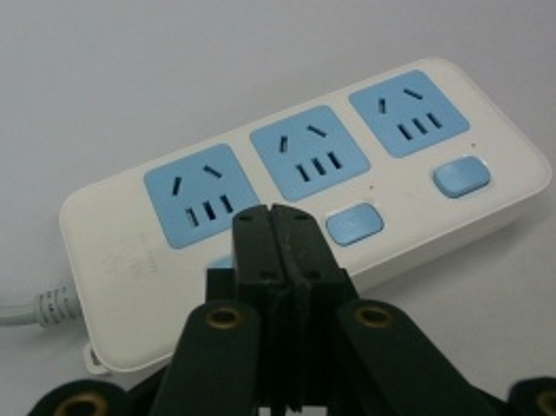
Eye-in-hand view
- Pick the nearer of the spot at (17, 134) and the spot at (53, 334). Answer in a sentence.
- Of the spot at (53, 334) and the spot at (17, 134), the one nearer the lens is the spot at (53, 334).
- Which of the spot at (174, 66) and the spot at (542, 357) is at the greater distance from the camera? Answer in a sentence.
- Of the spot at (174, 66) and the spot at (542, 357), the one sitting further away is the spot at (174, 66).
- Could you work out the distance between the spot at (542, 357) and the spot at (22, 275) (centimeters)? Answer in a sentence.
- Taking depth into account, the spot at (542, 357) and the spot at (22, 275) are 19.6 centimeters apart.
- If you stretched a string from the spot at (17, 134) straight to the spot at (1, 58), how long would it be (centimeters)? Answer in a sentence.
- The spot at (17, 134) and the spot at (1, 58) are 5.9 centimeters apart.
